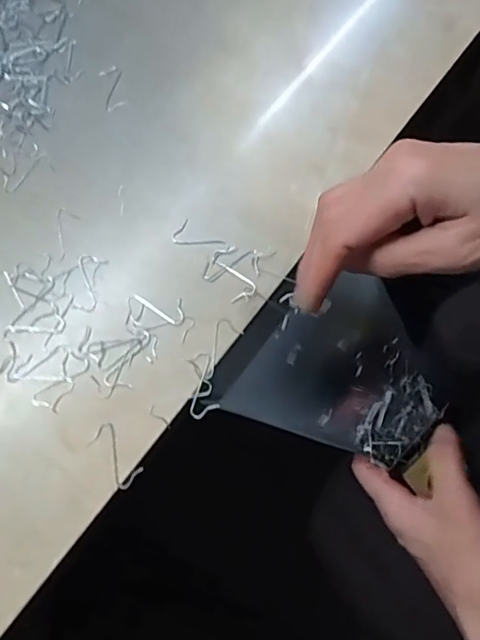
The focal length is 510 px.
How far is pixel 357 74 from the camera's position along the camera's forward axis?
12.90 inches

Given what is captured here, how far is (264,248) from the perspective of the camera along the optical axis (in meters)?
0.313

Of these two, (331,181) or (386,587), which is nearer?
(331,181)

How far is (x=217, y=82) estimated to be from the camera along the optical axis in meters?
0.346

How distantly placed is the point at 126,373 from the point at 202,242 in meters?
0.089

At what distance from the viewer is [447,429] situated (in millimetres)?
348

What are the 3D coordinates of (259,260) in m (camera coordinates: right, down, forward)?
(0.013, -0.041, 0.312)

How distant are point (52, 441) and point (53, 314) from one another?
71 millimetres

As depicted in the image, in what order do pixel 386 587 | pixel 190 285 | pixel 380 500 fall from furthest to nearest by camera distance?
pixel 386 587 > pixel 380 500 > pixel 190 285

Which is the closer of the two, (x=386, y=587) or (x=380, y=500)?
(x=380, y=500)

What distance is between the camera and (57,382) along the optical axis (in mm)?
305

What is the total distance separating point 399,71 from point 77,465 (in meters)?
0.316

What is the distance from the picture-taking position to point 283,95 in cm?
33.7

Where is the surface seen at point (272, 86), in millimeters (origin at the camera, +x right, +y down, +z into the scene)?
(24, -168, 340)

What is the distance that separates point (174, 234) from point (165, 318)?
0.053 meters

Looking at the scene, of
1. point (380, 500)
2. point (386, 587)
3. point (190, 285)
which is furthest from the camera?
point (386, 587)

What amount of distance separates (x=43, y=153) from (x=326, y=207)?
20.7 centimetres

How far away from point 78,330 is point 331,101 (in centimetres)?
22.0

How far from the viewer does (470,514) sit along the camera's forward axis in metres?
0.317

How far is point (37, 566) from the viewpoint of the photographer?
0.933ft

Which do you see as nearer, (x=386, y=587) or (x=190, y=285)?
(x=190, y=285)

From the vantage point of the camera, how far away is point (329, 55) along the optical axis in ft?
1.098

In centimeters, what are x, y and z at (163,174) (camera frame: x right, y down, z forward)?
(-4.9, -10.1, 33.3)
